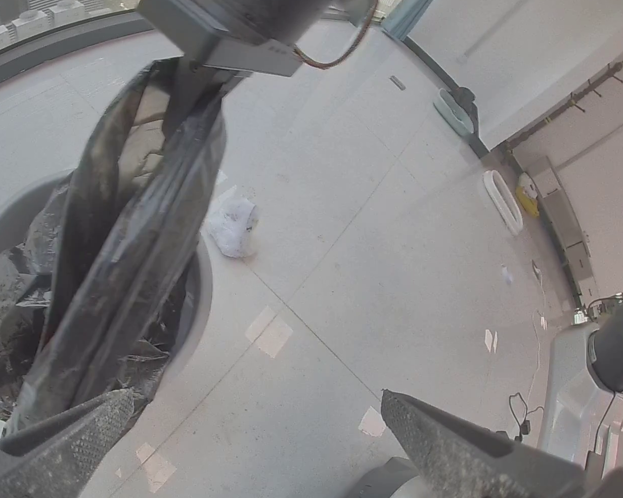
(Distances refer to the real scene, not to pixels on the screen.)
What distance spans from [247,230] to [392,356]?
19.03 inches

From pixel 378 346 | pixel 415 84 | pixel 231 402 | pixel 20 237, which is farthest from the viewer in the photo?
pixel 415 84

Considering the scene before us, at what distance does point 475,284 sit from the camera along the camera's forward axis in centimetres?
104.2

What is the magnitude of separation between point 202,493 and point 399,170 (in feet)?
3.694

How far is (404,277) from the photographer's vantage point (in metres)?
0.779

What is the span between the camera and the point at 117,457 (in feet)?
0.853

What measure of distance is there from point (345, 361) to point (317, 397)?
0.345ft

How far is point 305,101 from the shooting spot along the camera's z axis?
865 mm

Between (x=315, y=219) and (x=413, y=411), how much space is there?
605 mm

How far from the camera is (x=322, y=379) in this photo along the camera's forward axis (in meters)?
0.518

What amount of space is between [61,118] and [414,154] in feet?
4.177

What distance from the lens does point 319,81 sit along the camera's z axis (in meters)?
0.988

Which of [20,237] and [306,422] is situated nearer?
[20,237]

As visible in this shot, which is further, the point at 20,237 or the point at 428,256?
the point at 428,256

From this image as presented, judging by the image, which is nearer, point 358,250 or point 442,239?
point 358,250

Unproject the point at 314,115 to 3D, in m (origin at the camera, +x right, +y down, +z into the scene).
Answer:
(0.025, -0.452, 0.856)

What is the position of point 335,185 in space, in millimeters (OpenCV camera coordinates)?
(72, -181, 761)

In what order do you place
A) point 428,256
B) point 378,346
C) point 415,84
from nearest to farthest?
1. point 378,346
2. point 428,256
3. point 415,84

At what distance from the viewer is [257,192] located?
1.975 ft

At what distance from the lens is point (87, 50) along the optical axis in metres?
0.484

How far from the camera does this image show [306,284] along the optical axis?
0.582 m

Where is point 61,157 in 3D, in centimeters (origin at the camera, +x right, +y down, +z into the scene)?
(-49.6, -20.3, 36.9)

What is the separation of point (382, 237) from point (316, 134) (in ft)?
1.238
